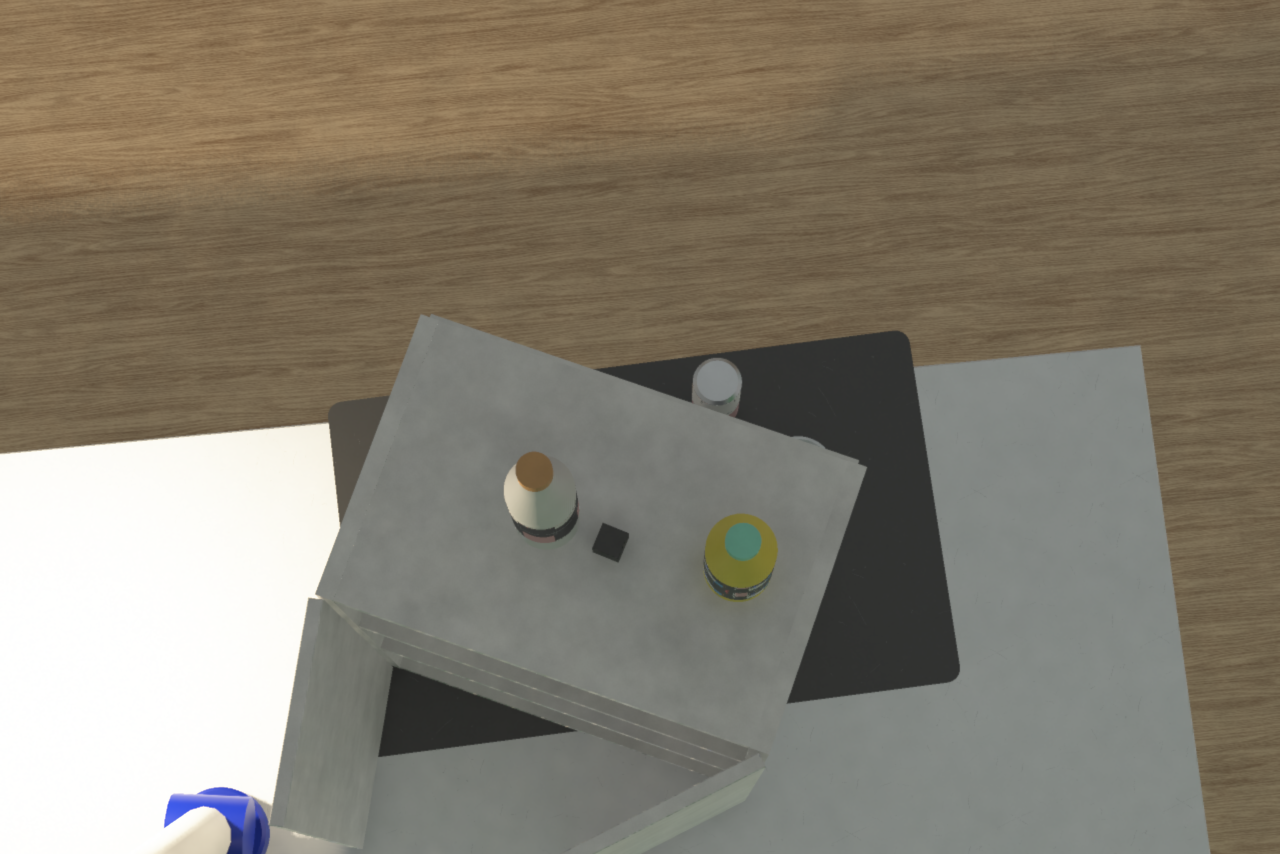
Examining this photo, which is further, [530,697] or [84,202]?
[84,202]

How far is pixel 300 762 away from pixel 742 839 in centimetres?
69.3

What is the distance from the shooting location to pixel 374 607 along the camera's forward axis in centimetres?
223.0

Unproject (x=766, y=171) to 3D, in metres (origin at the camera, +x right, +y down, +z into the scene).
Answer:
(0.178, -0.361, 3.557)

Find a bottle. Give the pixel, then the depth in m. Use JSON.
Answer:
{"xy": [542, 501], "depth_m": 2.069}

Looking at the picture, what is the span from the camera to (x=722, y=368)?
2.734m

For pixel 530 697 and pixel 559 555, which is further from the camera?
pixel 530 697

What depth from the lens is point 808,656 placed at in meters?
2.806

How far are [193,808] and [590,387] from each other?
0.726 metres

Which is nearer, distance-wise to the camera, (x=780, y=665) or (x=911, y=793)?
(x=780, y=665)

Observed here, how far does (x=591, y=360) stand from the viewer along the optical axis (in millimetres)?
3506

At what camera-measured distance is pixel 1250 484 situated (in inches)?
136.34

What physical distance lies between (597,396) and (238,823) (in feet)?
2.300

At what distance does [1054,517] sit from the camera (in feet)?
9.299

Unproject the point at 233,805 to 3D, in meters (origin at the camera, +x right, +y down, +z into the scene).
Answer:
(-0.430, 0.400, 2.664)

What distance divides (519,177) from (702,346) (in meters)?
0.355

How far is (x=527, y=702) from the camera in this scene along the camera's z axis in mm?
2782

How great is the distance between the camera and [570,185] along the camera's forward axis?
3556 millimetres
